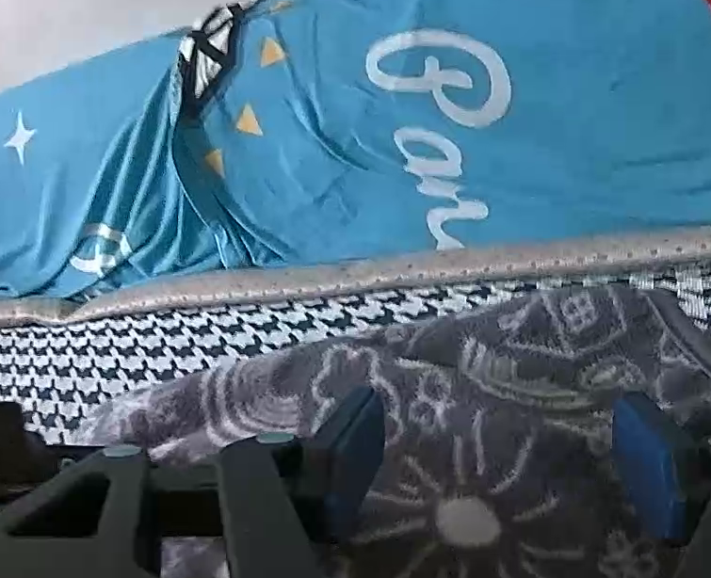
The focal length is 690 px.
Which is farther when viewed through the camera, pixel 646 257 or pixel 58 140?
pixel 58 140

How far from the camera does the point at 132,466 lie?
0.297 ft

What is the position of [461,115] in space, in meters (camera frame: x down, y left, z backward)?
(-0.097, -0.058, -0.383)

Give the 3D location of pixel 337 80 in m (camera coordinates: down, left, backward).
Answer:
(-0.123, 0.013, -0.406)

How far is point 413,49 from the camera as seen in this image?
38.4 centimetres

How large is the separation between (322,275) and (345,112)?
0.323ft

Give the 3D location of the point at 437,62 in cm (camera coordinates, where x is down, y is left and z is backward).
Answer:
(-12.7, -4.4, -38.1)

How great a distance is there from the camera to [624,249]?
0.351 m

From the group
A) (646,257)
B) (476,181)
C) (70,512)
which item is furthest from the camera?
(476,181)

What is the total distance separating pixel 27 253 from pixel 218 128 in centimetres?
23.4

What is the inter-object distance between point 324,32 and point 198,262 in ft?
0.584

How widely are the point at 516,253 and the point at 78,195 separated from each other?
336 millimetres

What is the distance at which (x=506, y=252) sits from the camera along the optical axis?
386 millimetres

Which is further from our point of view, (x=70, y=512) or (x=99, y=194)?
(x=99, y=194)

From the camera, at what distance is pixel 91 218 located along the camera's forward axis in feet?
1.678

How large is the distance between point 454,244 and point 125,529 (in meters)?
0.348

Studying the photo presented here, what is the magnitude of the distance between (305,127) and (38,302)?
28.9 centimetres

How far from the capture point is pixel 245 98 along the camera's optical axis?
1.427 feet

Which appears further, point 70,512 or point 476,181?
point 476,181

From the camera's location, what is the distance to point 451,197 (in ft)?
1.316

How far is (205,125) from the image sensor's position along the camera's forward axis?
1.473ft

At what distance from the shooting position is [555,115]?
0.364m

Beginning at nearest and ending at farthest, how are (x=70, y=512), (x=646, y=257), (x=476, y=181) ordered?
1. (x=70, y=512)
2. (x=646, y=257)
3. (x=476, y=181)
